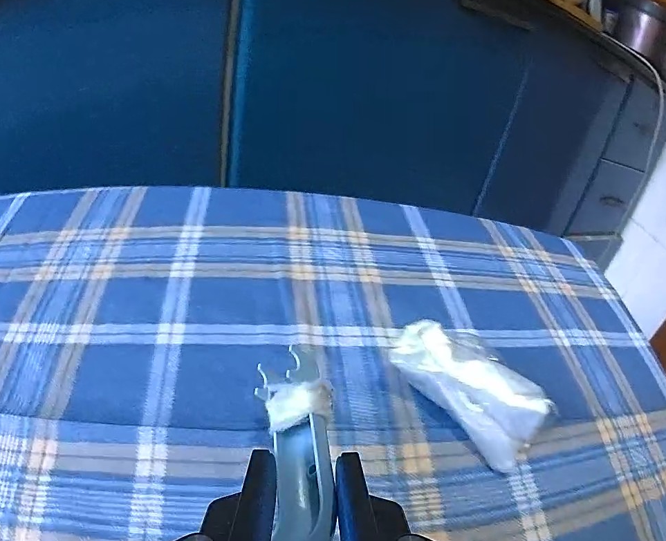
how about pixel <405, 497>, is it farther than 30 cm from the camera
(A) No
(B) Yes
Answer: A
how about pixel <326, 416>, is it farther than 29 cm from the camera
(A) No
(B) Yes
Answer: A
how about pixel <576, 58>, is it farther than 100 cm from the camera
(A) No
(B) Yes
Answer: A
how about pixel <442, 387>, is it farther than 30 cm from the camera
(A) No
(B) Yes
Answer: A
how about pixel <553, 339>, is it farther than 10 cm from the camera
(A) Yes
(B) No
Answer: A
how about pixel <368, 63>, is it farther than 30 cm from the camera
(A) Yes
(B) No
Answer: A
